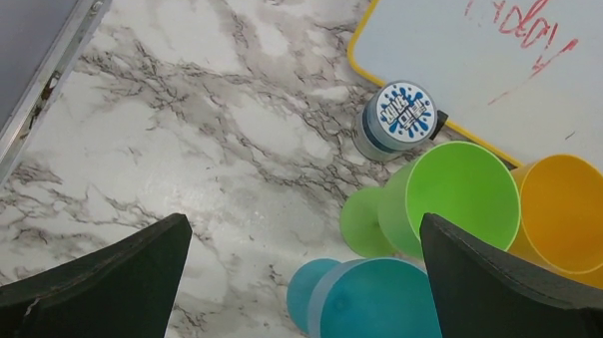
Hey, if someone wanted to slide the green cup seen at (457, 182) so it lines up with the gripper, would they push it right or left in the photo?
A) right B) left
B
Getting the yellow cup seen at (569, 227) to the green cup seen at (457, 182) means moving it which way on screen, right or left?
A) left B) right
A
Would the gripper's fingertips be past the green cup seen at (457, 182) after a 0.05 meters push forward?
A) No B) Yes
A
